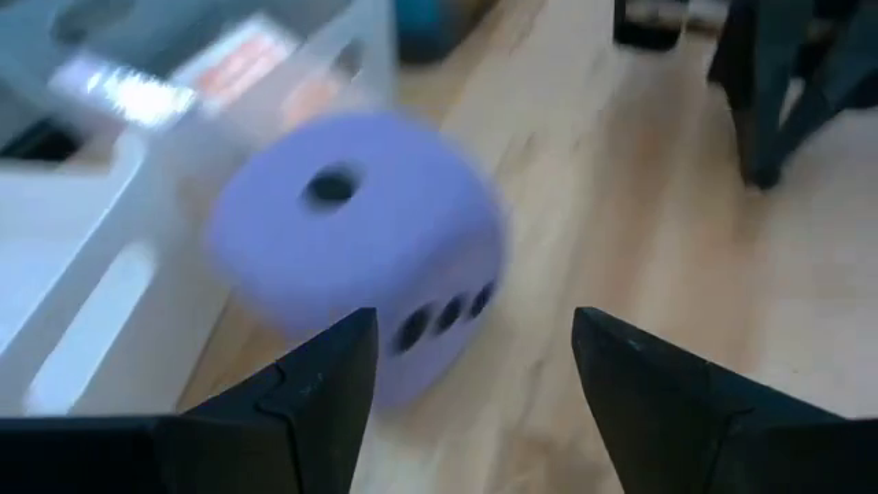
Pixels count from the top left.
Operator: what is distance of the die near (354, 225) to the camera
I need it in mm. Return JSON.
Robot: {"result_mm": 129}
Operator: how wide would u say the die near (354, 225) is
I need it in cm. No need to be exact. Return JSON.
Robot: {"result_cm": 10}
